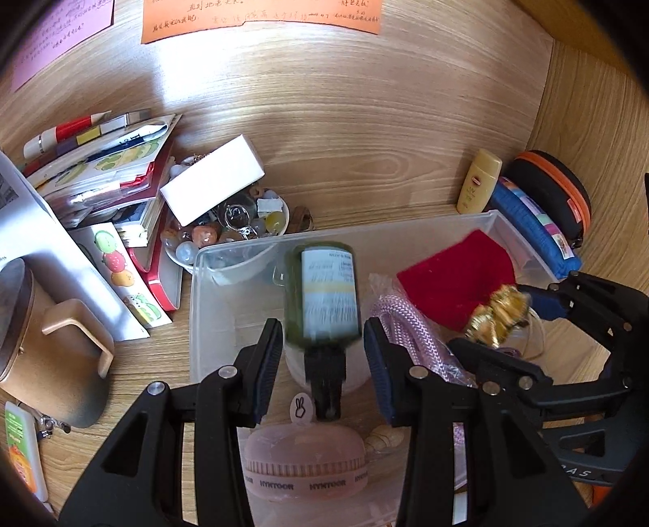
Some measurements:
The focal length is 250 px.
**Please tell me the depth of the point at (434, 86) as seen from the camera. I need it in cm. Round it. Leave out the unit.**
20

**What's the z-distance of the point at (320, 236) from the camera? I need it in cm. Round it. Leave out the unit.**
16

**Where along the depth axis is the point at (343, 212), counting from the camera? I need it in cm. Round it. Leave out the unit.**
29

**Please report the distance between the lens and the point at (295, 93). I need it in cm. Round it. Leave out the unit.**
18

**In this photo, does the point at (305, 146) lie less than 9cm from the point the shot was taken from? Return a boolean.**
false

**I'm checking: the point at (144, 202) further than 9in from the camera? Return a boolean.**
false

